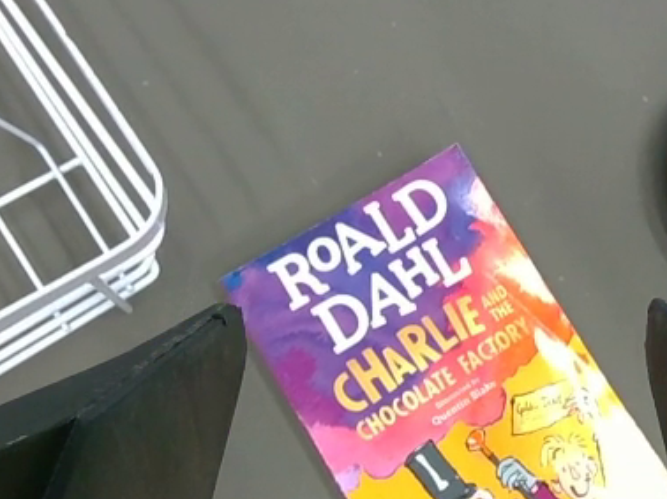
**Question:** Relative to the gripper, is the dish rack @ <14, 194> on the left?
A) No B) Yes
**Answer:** B)

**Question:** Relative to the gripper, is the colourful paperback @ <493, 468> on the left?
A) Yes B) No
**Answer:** B)

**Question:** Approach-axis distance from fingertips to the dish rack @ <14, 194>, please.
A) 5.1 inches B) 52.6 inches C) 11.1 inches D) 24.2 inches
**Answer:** A)

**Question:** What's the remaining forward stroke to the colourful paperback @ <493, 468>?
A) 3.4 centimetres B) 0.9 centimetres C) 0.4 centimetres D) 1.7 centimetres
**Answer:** A)

